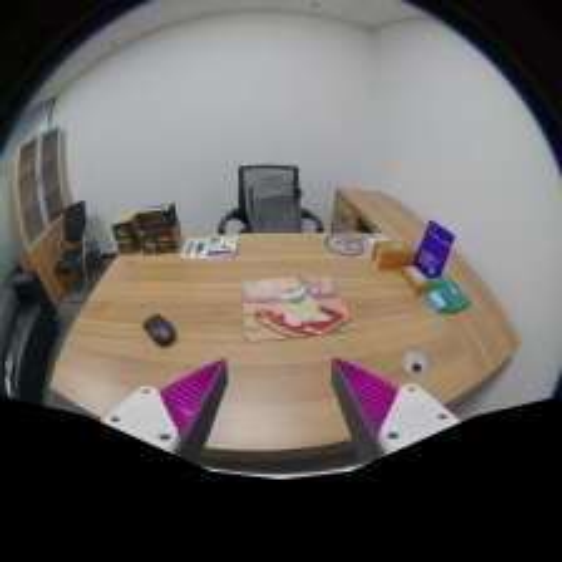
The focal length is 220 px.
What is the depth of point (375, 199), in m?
1.356
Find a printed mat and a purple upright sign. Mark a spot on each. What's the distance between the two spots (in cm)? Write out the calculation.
Printed mat: at (294, 309), depth ≈ 54.3 cm
Purple upright sign: at (437, 247), depth ≈ 62.1 cm
Offset across the image ≈ 55.0 cm
Depth offset = 62.1 - 54.3 = 7.8 cm
Total distance = √(offset across the image² + depth offset²) = √(55.0² + 7.8²) = 55.6 cm
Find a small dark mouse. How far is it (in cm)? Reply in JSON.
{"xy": [159, 329], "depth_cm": 43.2}
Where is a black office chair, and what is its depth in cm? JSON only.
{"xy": [269, 199], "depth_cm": 132.1}
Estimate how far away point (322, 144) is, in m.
1.550
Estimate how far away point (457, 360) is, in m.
0.412
